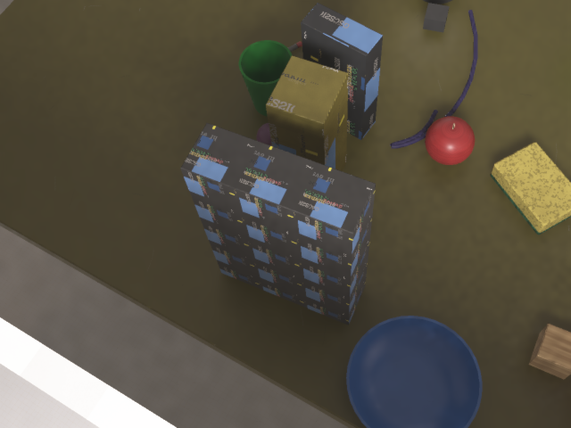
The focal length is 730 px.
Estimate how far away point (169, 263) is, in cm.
92.9
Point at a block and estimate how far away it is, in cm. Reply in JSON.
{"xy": [435, 17], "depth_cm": 104.5}
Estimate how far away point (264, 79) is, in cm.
101.8
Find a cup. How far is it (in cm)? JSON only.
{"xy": [263, 69], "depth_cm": 100.1}
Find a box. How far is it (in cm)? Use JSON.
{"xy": [349, 55], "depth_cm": 84.6}
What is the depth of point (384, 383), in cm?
84.1
